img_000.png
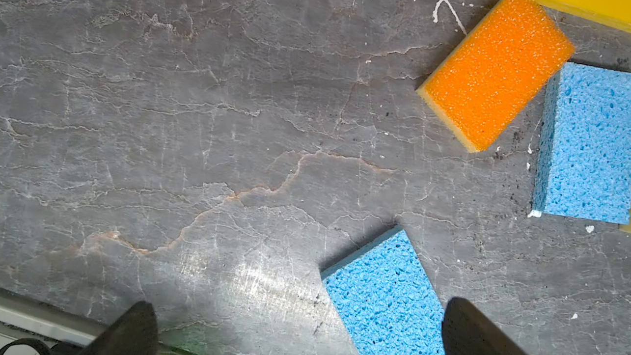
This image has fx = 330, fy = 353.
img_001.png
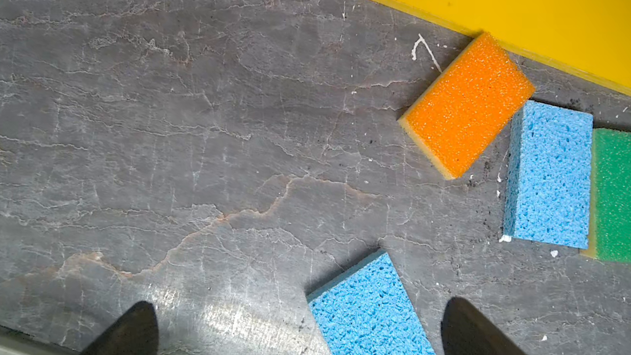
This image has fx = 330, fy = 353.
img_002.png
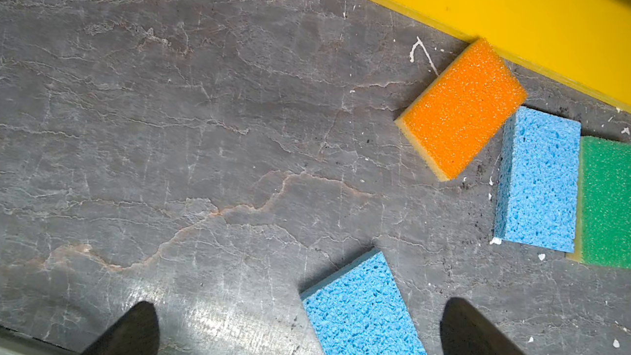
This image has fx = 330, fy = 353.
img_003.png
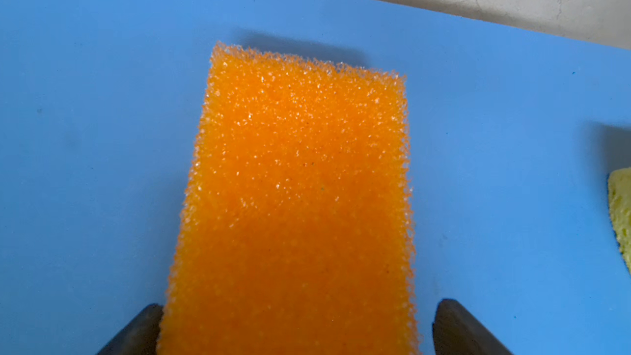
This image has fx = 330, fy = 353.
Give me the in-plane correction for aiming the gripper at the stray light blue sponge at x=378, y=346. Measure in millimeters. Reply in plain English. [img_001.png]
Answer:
Needs 64 millimetres to the right and 172 millimetres down to point at the stray light blue sponge at x=378, y=346.
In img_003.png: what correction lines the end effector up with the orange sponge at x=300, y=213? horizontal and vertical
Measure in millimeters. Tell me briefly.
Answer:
Roughly 1 millimetre to the right and 26 millimetres up.
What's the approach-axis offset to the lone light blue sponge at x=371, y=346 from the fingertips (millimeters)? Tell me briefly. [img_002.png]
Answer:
About 103 millimetres, forward only.
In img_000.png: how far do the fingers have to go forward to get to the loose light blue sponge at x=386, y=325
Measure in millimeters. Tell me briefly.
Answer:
The loose light blue sponge at x=386, y=325 is 107 millimetres ahead.
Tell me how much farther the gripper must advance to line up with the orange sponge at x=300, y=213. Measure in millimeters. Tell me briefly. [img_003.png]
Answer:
15 millimetres or so.
